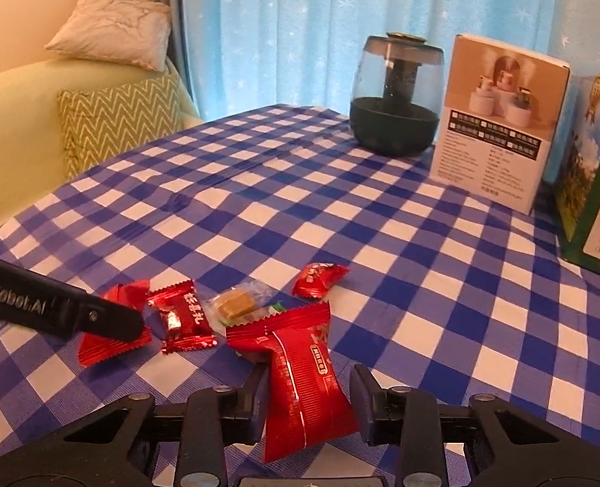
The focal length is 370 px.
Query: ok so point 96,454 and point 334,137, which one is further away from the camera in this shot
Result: Point 334,137 is the more distant one.
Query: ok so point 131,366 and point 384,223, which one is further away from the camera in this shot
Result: Point 384,223 is the more distant one.
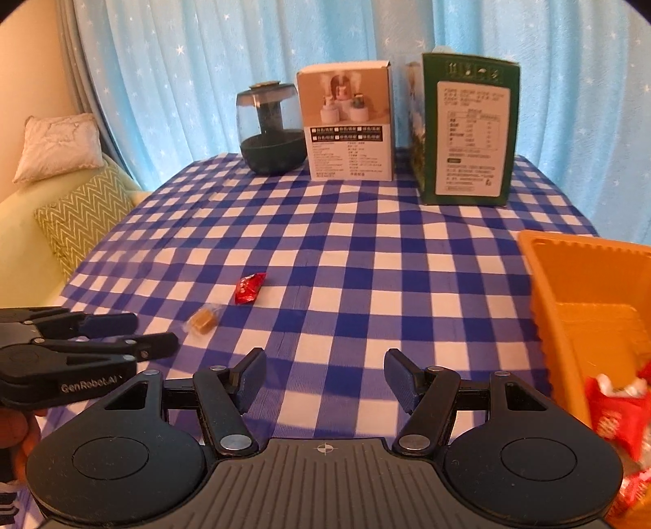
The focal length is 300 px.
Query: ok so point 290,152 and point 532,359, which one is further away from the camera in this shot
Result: Point 290,152 is the more distant one.
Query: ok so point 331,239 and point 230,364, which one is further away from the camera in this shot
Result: Point 331,239 is the more distant one.
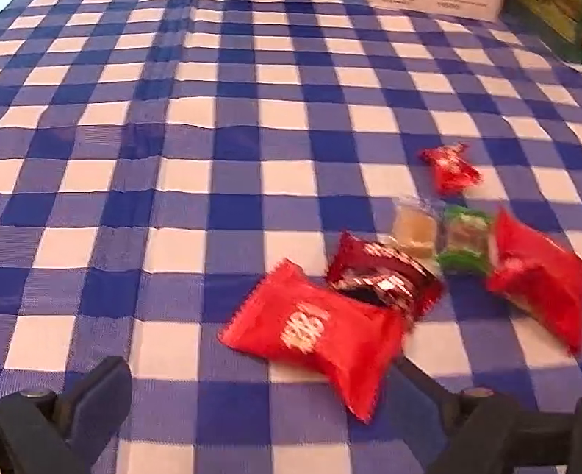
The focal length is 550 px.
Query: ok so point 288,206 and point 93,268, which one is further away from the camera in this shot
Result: Point 288,206 is the more distant one.
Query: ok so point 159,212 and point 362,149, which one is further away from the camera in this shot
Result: Point 362,149 is the more distant one.
